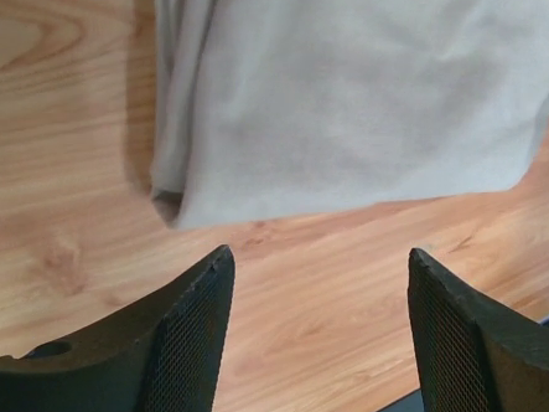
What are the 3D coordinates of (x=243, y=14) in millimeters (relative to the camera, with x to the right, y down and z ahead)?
(-10, -63, 158)

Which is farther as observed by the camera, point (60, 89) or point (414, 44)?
point (414, 44)

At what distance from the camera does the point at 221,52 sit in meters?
0.163

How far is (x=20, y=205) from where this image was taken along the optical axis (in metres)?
0.187

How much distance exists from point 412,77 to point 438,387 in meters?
0.143

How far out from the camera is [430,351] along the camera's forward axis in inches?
4.50

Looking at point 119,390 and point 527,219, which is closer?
point 119,390

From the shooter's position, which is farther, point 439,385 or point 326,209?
point 326,209

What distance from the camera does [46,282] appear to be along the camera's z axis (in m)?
0.212

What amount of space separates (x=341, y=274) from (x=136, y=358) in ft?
0.803

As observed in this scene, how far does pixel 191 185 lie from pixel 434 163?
132 millimetres

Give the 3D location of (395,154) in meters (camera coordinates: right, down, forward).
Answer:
(0.058, -0.025, 0.228)

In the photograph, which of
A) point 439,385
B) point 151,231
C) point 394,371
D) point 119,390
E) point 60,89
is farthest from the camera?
point 394,371

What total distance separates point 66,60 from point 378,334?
30.5cm

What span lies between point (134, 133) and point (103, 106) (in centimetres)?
1.6

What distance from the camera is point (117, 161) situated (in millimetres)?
195

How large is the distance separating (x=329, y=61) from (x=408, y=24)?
4.0 cm

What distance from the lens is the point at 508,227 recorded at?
0.391 metres

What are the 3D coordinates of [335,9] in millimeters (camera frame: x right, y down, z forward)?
(22, -72, 175)

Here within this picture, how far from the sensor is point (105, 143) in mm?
188

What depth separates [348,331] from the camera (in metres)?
0.357

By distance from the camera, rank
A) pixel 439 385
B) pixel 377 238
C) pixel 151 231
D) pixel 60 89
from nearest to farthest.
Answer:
pixel 439 385
pixel 60 89
pixel 151 231
pixel 377 238

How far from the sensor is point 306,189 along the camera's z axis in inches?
8.26
